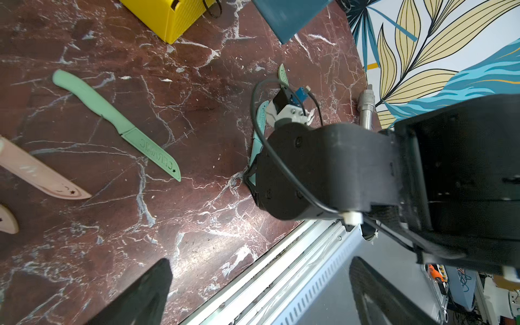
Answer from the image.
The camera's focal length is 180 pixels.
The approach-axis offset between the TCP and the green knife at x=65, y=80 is 16 cm.
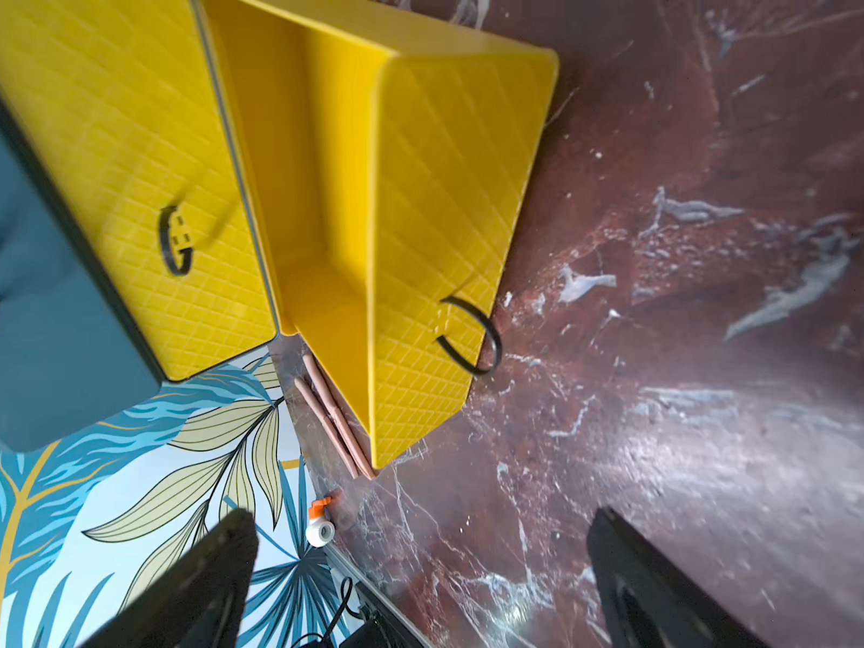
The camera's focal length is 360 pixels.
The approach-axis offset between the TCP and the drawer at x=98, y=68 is 10 cm.
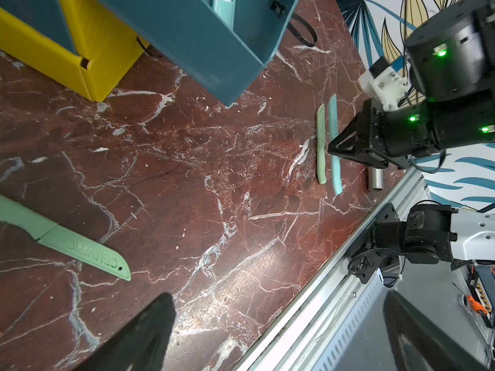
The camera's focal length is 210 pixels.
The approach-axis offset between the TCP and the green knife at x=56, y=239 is 10 cm.
